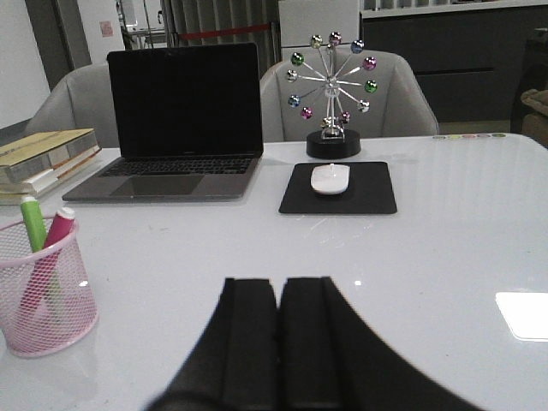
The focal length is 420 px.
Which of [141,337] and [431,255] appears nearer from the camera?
[141,337]

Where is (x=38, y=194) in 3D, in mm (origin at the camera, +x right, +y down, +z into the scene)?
(-393, -1, 717)

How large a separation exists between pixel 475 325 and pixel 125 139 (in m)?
0.727

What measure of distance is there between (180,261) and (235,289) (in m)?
0.409

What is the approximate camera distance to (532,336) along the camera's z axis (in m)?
0.349

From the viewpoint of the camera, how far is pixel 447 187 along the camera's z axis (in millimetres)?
629

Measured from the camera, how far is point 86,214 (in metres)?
0.646

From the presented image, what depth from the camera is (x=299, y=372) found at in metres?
0.082

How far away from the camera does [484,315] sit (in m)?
0.377

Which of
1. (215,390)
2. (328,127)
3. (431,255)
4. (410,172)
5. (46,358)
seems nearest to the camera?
(215,390)

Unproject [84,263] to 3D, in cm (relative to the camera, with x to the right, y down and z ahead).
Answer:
(-22.7, 8.2, 51.6)

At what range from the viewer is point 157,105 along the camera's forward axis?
0.837 m

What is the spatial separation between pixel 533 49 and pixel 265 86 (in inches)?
62.74

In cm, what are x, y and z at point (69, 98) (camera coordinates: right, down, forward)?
(-58.0, -28.1, 122.3)

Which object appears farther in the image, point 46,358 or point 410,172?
point 410,172

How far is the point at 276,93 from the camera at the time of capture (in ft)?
3.452

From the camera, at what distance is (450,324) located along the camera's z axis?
0.370 metres

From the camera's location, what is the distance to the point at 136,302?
0.436 metres

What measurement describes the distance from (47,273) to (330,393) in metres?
0.342

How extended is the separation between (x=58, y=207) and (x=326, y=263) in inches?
17.97

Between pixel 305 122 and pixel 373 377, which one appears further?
pixel 305 122

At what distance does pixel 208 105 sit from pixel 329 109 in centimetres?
23.3

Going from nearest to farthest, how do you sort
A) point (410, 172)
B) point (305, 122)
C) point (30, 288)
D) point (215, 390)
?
point (215, 390) < point (30, 288) < point (410, 172) < point (305, 122)
